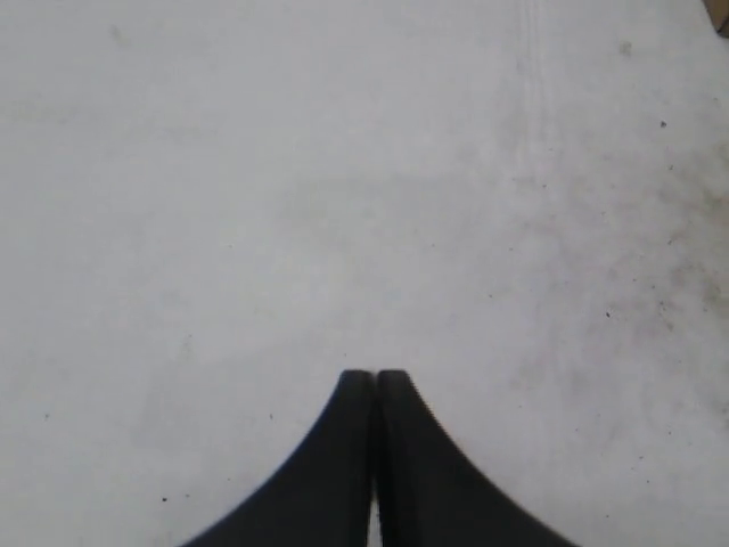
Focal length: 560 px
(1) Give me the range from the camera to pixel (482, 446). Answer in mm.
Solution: I'd say 203 millimeters.
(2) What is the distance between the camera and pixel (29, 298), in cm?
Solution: It's about 20.7 centimeters away.
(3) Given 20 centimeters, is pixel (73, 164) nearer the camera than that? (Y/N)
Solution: N
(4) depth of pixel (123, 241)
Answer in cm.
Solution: Roughly 22.3 centimeters.
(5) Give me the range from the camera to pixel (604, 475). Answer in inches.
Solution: 8.1 inches or so.
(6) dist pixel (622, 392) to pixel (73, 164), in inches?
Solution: That's roughly 9.5 inches.
